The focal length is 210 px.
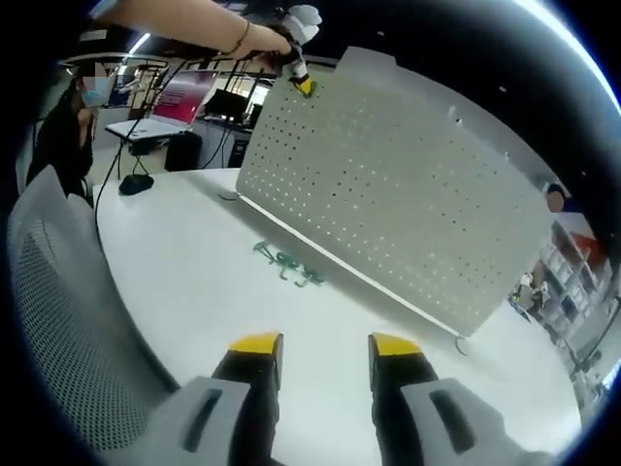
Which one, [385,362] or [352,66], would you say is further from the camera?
[352,66]

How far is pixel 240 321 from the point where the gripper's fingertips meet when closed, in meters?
0.161

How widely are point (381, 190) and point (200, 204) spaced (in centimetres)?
39.7

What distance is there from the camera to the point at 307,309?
0.975 ft

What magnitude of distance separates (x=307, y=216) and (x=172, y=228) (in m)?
0.285

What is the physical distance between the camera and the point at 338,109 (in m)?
0.355

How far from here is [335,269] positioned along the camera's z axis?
1.388 feet

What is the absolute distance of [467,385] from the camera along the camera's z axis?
0.240m

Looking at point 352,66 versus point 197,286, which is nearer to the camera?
point 197,286

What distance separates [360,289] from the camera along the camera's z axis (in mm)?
396

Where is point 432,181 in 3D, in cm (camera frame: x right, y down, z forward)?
(19.8, -10.4, 32.5)

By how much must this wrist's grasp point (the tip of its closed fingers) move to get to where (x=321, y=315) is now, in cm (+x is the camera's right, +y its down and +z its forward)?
(-1.3, 6.2, 17.1)

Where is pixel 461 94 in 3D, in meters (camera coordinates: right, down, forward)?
(1.915, -1.992, 1.814)

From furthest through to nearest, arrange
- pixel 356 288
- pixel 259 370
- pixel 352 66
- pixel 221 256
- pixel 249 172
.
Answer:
pixel 352 66 → pixel 249 172 → pixel 356 288 → pixel 221 256 → pixel 259 370

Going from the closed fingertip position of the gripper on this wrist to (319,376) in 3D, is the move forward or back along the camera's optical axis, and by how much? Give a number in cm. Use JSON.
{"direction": "forward", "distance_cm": 7.9}

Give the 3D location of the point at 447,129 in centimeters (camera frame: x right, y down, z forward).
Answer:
(22.6, -19.8, 28.3)

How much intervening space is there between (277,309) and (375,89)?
425 millimetres

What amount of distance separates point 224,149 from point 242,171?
197.5 cm

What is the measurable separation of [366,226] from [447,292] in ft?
0.741

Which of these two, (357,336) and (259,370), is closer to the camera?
(259,370)

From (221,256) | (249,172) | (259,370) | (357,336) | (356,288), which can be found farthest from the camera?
(249,172)

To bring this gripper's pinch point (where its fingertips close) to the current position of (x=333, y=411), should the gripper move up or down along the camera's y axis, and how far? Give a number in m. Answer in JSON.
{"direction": "down", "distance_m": 0.137}

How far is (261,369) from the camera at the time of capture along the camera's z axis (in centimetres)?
6.9

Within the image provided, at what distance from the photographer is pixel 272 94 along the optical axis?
1.312 ft

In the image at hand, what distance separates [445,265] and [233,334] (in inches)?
15.07

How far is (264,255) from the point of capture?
0.364m

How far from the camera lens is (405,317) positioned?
1.216 ft
